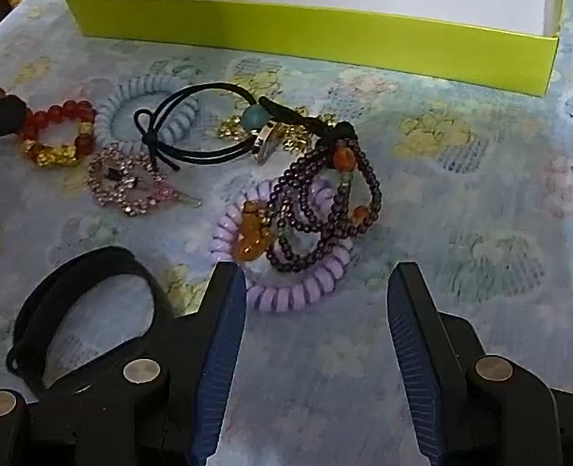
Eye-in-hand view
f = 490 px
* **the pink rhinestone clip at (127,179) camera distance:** 201 mm
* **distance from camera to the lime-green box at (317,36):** 208 mm
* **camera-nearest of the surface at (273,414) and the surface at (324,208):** the surface at (273,414)
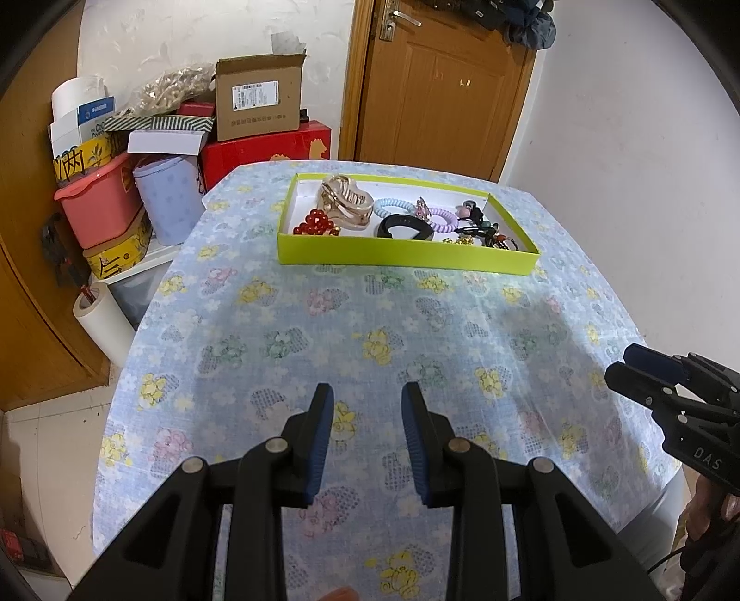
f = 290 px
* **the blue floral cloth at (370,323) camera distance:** 222 mm
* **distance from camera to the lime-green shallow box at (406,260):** 266 mm
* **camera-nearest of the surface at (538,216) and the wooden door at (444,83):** the surface at (538,216)
